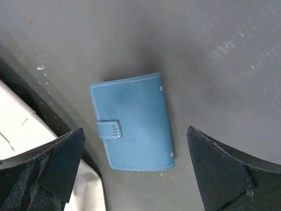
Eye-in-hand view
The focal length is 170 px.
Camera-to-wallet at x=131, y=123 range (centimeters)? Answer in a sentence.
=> It's about 18.3 centimeters away.
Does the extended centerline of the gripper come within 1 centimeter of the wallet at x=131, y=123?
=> No
